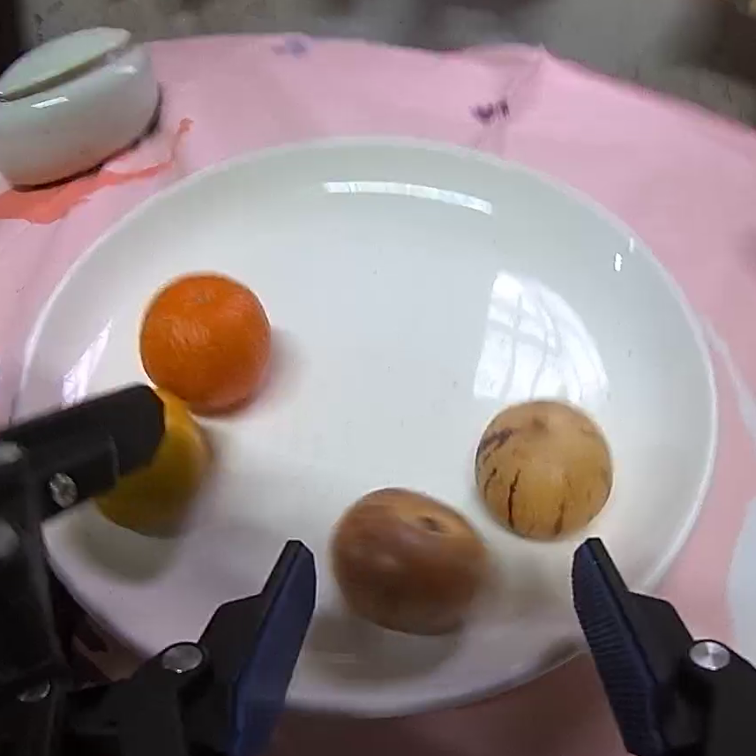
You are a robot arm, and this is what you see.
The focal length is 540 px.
> Given a maximum jaw aperture of 2 centimeters, is the round tan-brown fruit at column 544, row 460 too wide to be grasped between the jaws?
Yes.
> If the orange at column 206, row 337 marks the destination, how far should the round tan-brown fruit at column 544, row 460 travel left/right, up/down and forward/back as the camera sees it? I need it in centimeters. Count right and up and forward as positive.
(-10.3, +3.7, +1.2)
